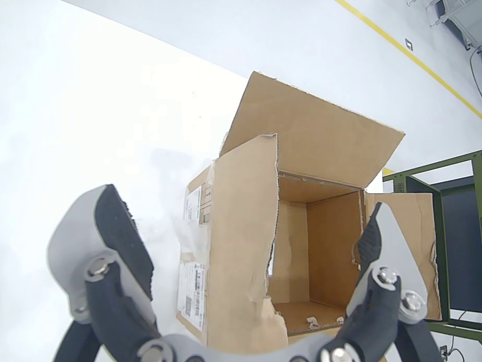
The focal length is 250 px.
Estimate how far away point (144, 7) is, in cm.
114.9
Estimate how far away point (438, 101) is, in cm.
256.7
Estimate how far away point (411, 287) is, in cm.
8.7
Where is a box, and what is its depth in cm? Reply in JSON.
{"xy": [276, 216], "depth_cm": 22.2}
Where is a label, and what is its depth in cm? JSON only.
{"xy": [192, 273], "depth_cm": 35.6}
